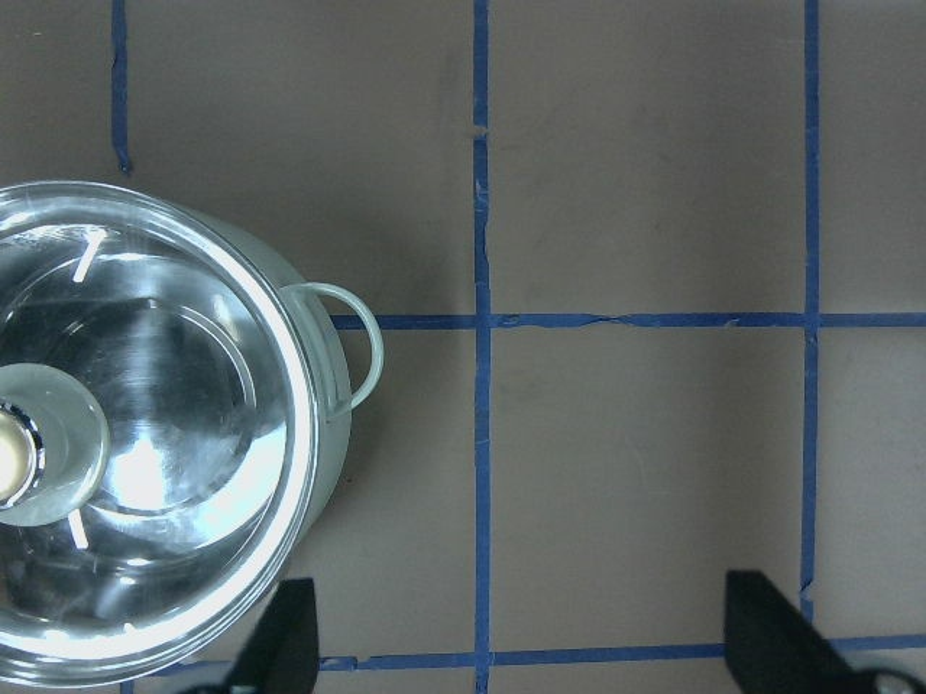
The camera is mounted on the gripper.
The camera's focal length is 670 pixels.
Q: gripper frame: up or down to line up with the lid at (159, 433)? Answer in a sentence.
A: For pointing at the lid at (159, 433), the required vertical shift in the gripper frame is down.
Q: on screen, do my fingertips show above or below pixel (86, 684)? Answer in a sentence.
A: The fingertips appear above pixel (86, 684) in the photo.
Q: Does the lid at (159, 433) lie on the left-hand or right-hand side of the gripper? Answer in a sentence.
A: In the photo, the lid at (159, 433) is found to the left of the gripper.
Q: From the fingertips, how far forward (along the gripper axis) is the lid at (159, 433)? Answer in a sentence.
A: The gripper's remaining advance to be level with the lid at (159, 433) is 25.8 centimetres.
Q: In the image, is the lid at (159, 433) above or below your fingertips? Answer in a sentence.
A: In the image, the lid at (159, 433) is above the fingertips.
